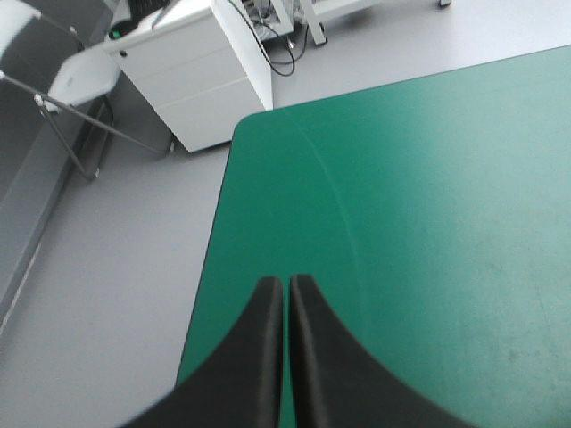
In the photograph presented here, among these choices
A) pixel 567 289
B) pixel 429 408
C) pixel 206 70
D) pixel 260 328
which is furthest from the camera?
pixel 206 70

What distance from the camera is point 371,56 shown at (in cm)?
193.4

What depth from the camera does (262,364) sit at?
7.6 cm

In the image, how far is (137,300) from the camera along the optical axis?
1.647 metres

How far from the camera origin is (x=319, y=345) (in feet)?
0.268

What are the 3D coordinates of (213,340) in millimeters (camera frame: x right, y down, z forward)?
(-65, 141, 419)

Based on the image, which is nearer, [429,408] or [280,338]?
[429,408]

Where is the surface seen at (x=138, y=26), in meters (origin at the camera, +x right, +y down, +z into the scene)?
(-0.510, -0.592, 1.586)

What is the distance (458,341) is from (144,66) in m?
1.563

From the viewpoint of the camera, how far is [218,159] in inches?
77.95

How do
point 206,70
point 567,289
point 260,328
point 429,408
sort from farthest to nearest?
point 206,70
point 567,289
point 260,328
point 429,408

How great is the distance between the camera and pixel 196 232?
5.760ft

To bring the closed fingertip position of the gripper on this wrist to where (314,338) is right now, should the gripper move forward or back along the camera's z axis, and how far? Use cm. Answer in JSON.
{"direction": "back", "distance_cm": 3.6}

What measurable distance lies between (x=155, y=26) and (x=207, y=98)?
1.123 feet

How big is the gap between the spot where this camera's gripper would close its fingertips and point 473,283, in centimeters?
31.3

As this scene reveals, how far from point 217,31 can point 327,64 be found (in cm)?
61.6

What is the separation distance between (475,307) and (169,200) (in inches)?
66.13

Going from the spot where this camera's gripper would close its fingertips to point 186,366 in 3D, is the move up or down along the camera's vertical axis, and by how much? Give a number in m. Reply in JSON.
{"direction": "down", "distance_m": 0.134}

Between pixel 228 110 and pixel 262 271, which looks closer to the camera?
pixel 262 271

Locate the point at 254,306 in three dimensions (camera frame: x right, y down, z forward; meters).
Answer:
(-0.006, 0.025, 0.098)

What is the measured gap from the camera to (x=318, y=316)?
0.307 ft

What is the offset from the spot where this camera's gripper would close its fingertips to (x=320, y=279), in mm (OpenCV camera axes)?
(36, 53, 306)

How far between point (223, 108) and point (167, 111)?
236 millimetres

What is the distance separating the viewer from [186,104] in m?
1.809

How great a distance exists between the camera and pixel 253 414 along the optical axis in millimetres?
61

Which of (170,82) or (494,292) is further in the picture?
(170,82)

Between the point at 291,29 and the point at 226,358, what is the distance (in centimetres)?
219.1
